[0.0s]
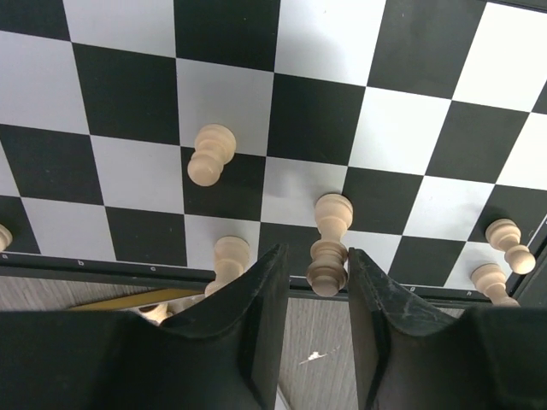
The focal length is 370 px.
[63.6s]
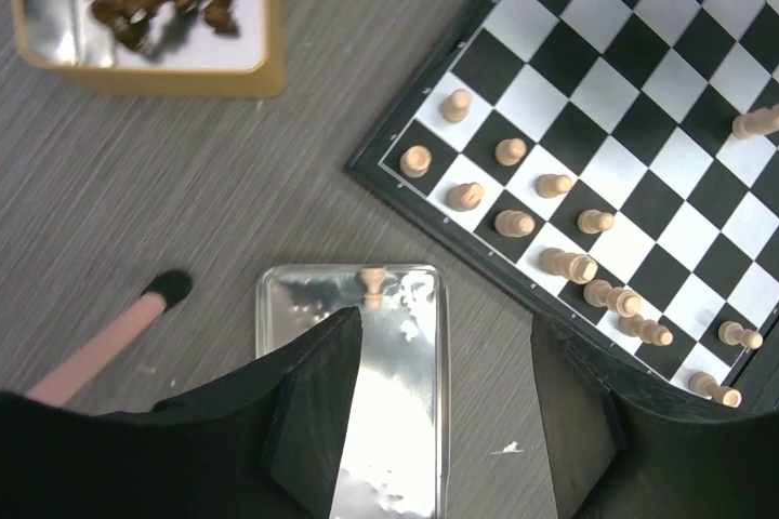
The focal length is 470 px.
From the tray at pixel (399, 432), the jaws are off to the right as seen in the photo.
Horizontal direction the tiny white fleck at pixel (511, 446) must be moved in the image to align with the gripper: left.
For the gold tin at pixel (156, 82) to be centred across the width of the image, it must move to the right.
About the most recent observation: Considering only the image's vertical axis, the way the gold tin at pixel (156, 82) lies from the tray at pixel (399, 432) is up.
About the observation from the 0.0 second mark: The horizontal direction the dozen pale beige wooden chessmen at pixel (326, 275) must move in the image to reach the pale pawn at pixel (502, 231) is right.
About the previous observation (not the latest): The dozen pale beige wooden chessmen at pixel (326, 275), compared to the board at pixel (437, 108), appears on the left side in the image.
